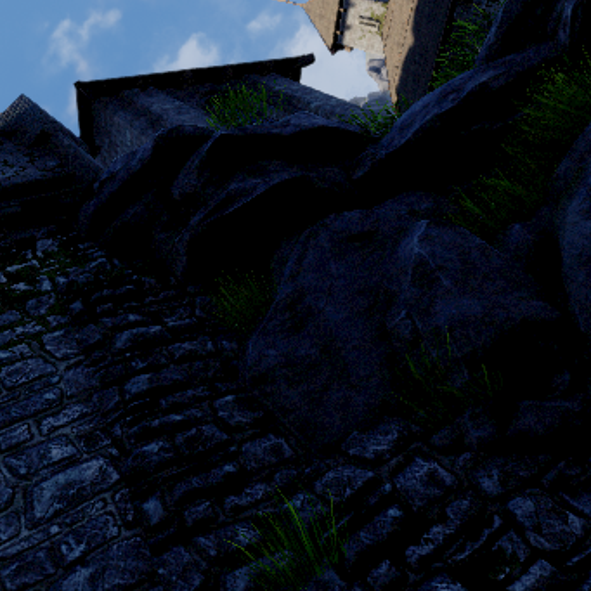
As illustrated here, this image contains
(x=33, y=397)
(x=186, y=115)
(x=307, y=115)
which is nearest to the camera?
(x=33, y=397)

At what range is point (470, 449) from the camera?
204 inches

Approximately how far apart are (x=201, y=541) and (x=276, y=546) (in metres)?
0.60

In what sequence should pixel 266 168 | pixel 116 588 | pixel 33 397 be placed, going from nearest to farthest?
pixel 116 588 < pixel 33 397 < pixel 266 168

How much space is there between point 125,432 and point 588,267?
460 cm

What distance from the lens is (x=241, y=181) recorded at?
7.31 metres

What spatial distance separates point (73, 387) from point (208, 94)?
1072 cm

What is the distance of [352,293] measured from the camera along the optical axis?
6.38 meters

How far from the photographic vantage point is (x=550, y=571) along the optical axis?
4.33m

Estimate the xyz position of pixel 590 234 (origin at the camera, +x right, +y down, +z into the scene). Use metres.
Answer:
(2.65, -0.58, 5.72)

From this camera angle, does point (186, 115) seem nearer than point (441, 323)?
No

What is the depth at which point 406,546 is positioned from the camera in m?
4.43

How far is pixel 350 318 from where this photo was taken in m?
6.17

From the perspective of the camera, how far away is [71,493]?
15.5ft

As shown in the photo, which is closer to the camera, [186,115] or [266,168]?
[266,168]

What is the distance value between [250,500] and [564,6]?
7.45 m

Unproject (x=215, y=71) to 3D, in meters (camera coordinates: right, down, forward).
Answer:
(-2.25, -6.15, 14.86)

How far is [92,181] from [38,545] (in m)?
6.00

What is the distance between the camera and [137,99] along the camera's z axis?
12.9 meters

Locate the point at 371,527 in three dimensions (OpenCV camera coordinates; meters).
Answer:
(0.54, 1.77, 4.49)

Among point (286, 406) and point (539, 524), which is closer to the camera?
point (539, 524)

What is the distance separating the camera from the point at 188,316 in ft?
22.4

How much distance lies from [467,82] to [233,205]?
3.70 meters
